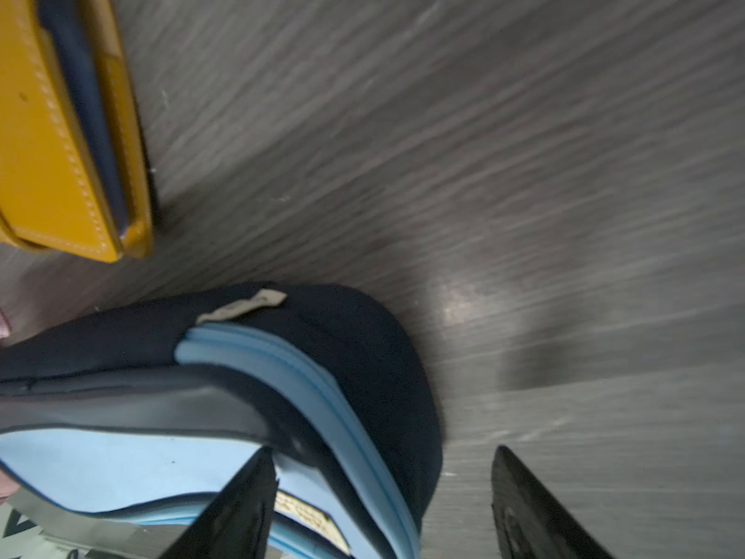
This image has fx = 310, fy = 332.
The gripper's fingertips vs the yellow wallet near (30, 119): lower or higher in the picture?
Lower
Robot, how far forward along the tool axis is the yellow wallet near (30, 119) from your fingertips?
2.9 centimeters
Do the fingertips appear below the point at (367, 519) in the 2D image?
No
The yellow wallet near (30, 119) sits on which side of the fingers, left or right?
Left
